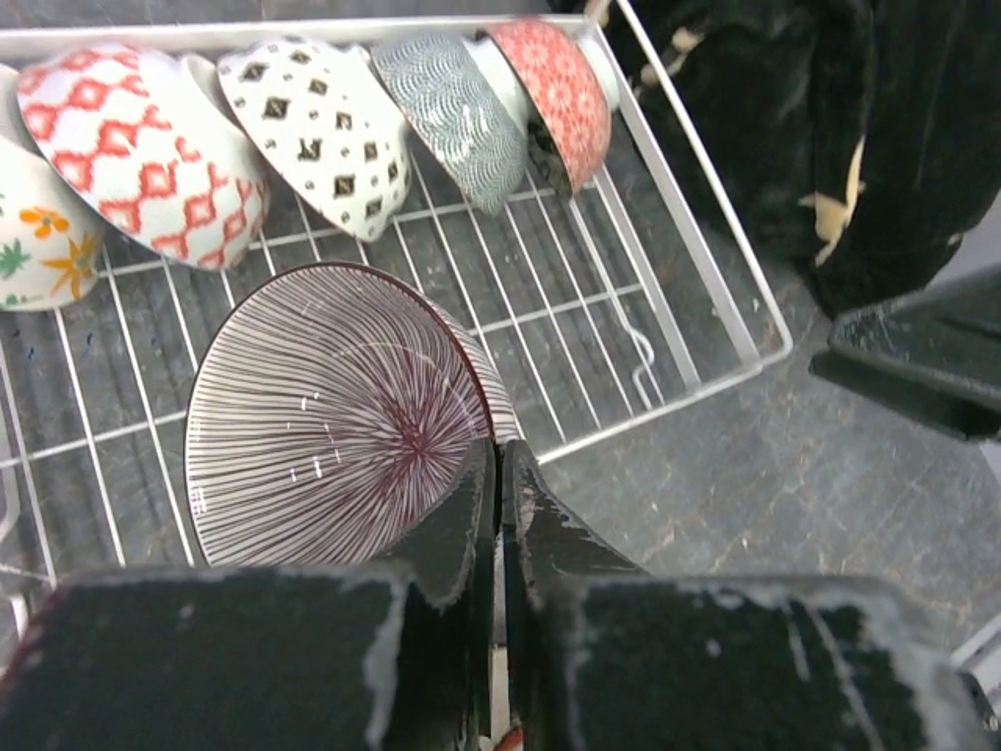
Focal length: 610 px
Q: What is the longest measurement of the grey hexagon bowl seen at (432, 79)? Answer in a sentence.
A: In real life, the grey hexagon bowl seen at (432, 79) is about 0.097 m long.
Q: What's the distance from my viewpoint to the grey hexagon bowl seen at (432, 79)? Answer in a sentence.
A: The camera sees the grey hexagon bowl seen at (432, 79) at a depth of 0.313 m.
Q: Estimate how far from the lens the striped bowl seen at (341, 395) is. Answer in a sentence.
A: Seen from the camera, the striped bowl seen at (341, 395) lies at a depth of 0.212 m.
